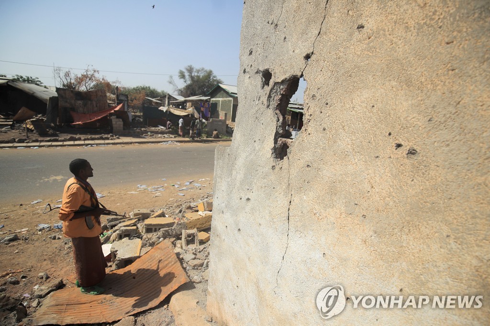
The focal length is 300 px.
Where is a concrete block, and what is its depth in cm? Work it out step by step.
Location: (157, 224)
Endpoints: (143, 227), (174, 221)
Size in the image = sqrt((174 - 143)^2 + (227 - 221)^2) = 32 px
Real size ≈ 48.6 cm
Distance = focal length * real size / size in the image = 300 * 48.6 / 32 = 455.6 cm
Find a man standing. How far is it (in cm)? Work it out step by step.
Location: (84, 227)
Endpoints: (75, 159), (92, 293)
Size in the image = sqrt((92 - 75)^2 + (293 - 159)^2) = 135 px
Real size ≈ 147.4 cm
Distance = focal length * real size / size in the image = 300 * 147.4 / 135 = 327.6 cm
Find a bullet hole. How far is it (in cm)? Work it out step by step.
Location: (280, 111)
Endpoints: (279, 159), (285, 79)
Size in the image = sqrt((285 - 279)^2 + (159 - 79)^2) = 80 px
Real size ≈ 57.5 cm
Distance = focal length * real size / size in the image = 300 * 57.5 / 80 = 215.6 cm
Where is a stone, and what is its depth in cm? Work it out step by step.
Location: (125, 252)
Endpoints: (112, 266), (140, 239)
Size in the image = sqrt((140 - 112)^2 + (266 - 239)^2) = 39 px
Real size ≈ 52.1 cm
Distance = focal length * real size / size in the image = 300 * 52.1 / 39 = 400.8 cm
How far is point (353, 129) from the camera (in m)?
1.696
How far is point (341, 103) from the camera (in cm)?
174.4
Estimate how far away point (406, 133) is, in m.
1.527
